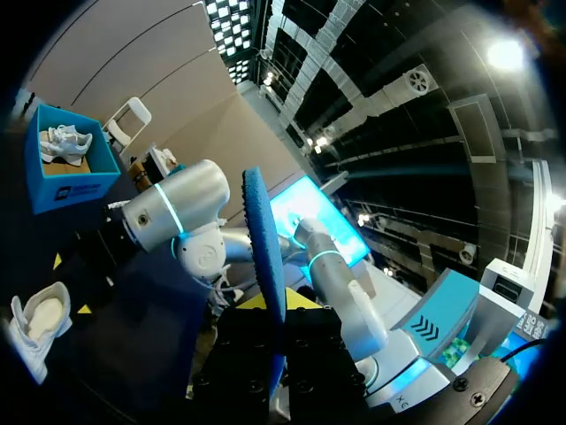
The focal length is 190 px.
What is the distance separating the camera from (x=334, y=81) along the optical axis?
15.008 feet

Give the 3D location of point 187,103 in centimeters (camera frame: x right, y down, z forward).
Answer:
(-122.4, -147.6, 187.6)

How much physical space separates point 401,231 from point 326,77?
20.582ft

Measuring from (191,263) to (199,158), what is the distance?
7.441ft

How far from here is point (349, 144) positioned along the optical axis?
6516mm

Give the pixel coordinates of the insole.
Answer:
(263,249)

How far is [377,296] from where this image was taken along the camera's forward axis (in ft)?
8.589

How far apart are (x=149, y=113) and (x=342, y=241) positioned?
256.0 centimetres

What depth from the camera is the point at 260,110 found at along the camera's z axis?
797.7 centimetres

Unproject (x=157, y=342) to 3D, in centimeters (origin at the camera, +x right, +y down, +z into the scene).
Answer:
(-37.1, 37.6, 37.5)

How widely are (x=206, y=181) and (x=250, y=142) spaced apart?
6.897ft

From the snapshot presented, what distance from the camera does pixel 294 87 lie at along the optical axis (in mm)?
6028

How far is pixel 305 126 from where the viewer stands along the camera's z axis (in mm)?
7704

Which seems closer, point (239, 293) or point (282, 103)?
point (239, 293)

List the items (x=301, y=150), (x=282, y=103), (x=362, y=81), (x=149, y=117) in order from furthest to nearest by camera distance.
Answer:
(x=301, y=150)
(x=282, y=103)
(x=362, y=81)
(x=149, y=117)

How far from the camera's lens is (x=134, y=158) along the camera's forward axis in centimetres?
200.4

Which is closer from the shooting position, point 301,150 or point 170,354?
point 170,354

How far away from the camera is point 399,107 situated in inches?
149.28
